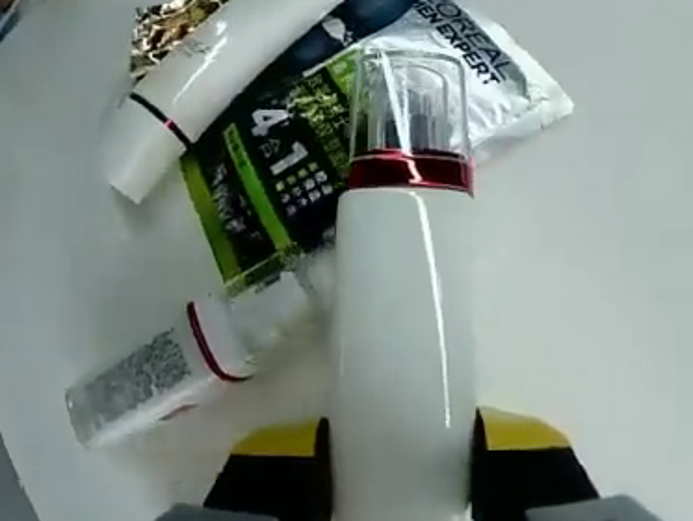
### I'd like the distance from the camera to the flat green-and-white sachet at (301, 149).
150 mm

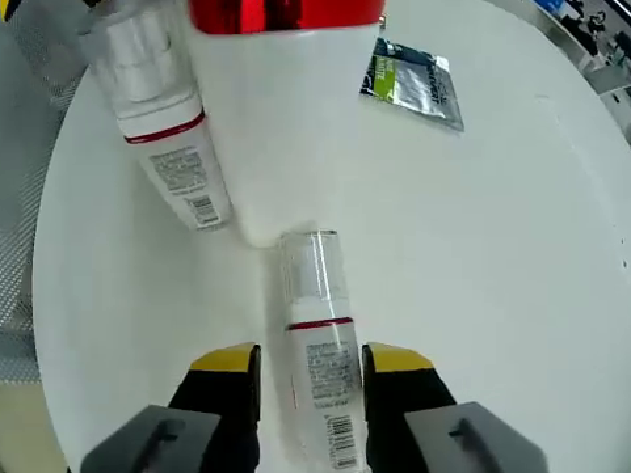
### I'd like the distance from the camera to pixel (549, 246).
170 mm

